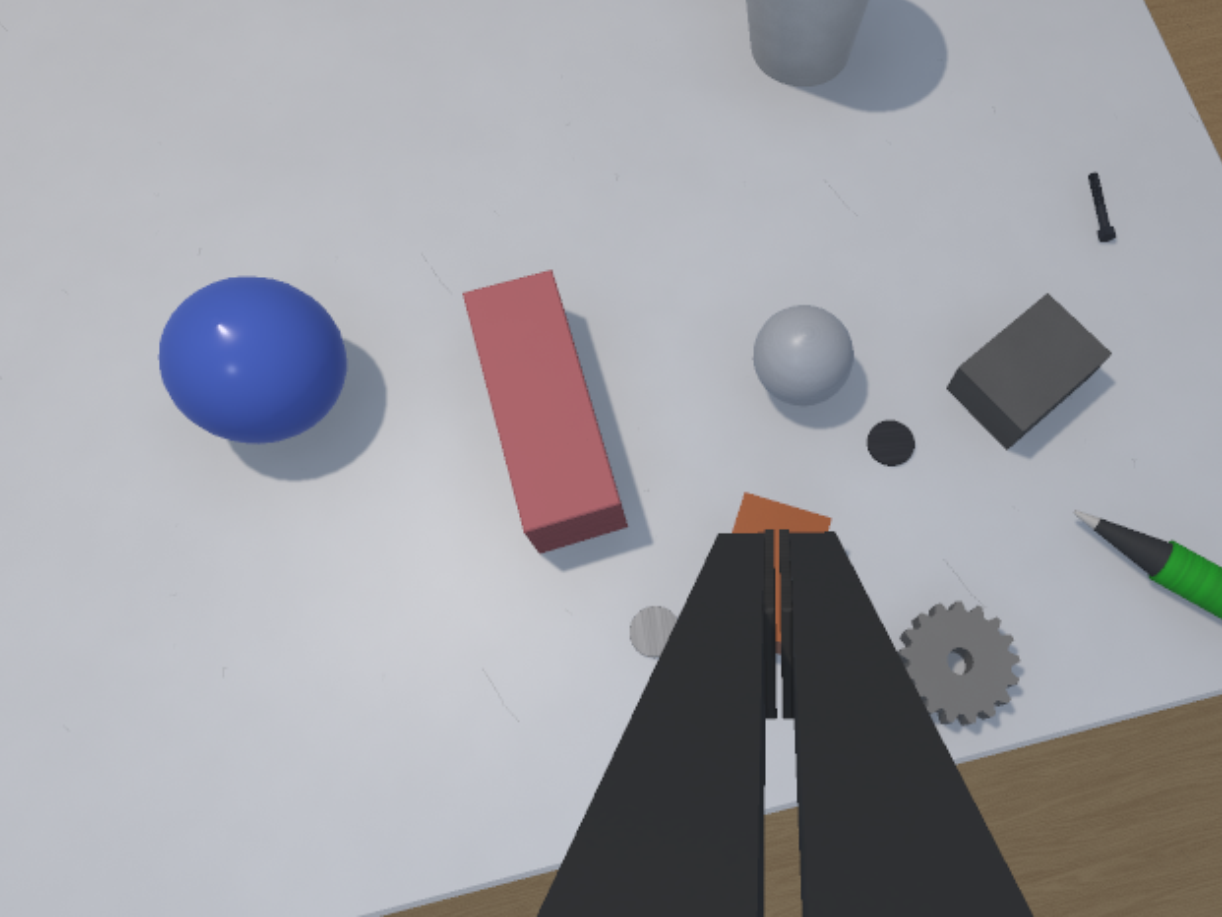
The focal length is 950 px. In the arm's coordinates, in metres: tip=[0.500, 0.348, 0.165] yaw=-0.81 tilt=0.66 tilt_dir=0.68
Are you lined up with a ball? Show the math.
Ball: at (803, 355)
Spot straight below the gripper: (738, 708)
Gap right in the image ≈ 0.026 m
Gap up in the image ≈ 0.134 m
Image right, in the arm's axes = (cos(yaw), sin(yaw)) = (cos(-0.81), sin(-0.81)) = (0.689, -0.724)
Image up, in the arm's axes = (-sin(yaw), cos(yaw)) = (0.724, 0.689)
Move = gap right · image right + gap up · image up = 0.026 · (0.689, -0.724) + 0.134 · (0.724, 0.689) = (0.115, 0.074) m
Target = tip + move = (0.500, 0.348) + (0.115, 0.074) = (0.615, 0.422) m
Distance to move = √(0.115² + 0.074²) = 0.137 m
Lined up (within 0.02 m)? 0.137 ≥ 0.02, so no
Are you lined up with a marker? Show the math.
Marker: at (1195, 577)
Spot straight below the gripper: (738, 708)
Gap right in the image ≈ 0.183 m
Gap up in the image ≈ 0.049 m
Image right, in the arm's axes = (cos(yaw), sin(yaw)) = (cos(-0.81), sin(-0.81)) = (0.689, -0.724)
Image up, in the arm's axes = (-sin(yaw), cos(yaw)) = (0.724, 0.689)
Move = gap right · image right + gap up · image up = 0.183 · (0.689, -0.724) + 0.049 · (0.724, 0.689) = (0.162, -0.099) m
Target = tip + move = (0.500, 0.348) + (0.162, -0.099) = (0.662, 0.249) m
Distance to move = √(0.162² + (-0.099)²) = 0.190 m
Lined up (within 0.02 m)? 0.190 ≥ 0.02, so no
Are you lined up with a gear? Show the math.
Gear: at (977, 656)
Spot straight below the gripper: (738, 708)
Gap right in the image ≈ 0.094 m
Gap up in the image ≈ 0.019 m
Image right, in the arm's axes = (cos(yaw), sin(yaw)) = (cos(-0.81), sin(-0.81)) = (0.689, -0.724)
Image up, in the arm's axes = (-sin(yaw), cos(yaw)) = (0.724, 0.689)
Move = gap right · image right + gap up · image up = 0.094 · (0.689, -0.724) + 0.019 · (0.724, 0.689) = (0.079, -0.055) m
Target = tip + move = (0.500, 0.348) + (0.079, -0.055) = (0.579, 0.293) m
Distance to move = √(0.079² + (-0.055)²) = 0.096 m
Lined up (within 0.02 m)? 0.096 ≥ 0.02, so no
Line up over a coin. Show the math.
Coin: at (652, 630)
Spot straight below the gripper: (738, 708)
Gap right in the image ≈ -0.035 m
Gap up in the image ≈ 0.030 m
Image right, in the arm's axes = (cos(yaw), sin(yaw)) = (cos(-0.81), sin(-0.81)) = (0.689, -0.724)
Image up, in the arm's axes = (-sin(yaw), cos(yaw)) = (0.724, 0.689)
Move = gap right · image right + gap up · image up = -0.035 · (0.689, -0.724) + 0.030 · (0.724, 0.689) = (-0.002, 0.046) m
Target = tip + move = (0.500, 0.348) + (-0.002, 0.046) = (0.498, 0.394) m
Distance to move = √((-0.002)² + 0.046²) = 0.046 m
Lined up already (within 0.02 m)? 0.046 ≥ 0.02, so no
